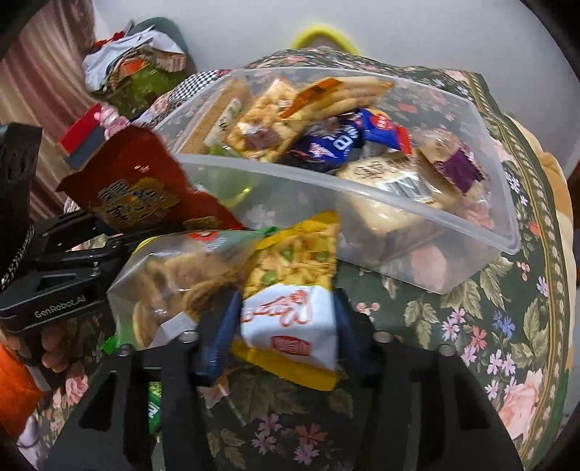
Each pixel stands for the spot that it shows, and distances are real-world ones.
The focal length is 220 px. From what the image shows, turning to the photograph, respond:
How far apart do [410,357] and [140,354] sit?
0.329 ft

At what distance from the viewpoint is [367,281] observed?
0.127m

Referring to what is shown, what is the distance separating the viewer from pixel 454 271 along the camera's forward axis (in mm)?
88

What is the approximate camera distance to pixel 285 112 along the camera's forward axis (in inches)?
5.50

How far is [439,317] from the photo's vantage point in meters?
0.104

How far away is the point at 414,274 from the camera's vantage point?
0.358ft

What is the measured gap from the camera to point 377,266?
121mm

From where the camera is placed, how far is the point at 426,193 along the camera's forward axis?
0.112m

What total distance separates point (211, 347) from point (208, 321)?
0.014m

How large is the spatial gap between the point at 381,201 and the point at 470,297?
0.341 feet

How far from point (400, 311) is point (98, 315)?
242mm

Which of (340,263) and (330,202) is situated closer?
(330,202)

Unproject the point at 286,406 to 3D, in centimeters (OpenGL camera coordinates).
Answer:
(0.2, -8.5, -9.2)

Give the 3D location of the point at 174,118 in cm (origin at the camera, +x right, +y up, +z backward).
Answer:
(-9.7, 11.0, -16.3)

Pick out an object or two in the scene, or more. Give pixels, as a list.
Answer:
- clear plastic bin (435, 225)

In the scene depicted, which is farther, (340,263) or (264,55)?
(264,55)

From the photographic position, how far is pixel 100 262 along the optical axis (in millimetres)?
86

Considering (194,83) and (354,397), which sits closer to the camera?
(354,397)
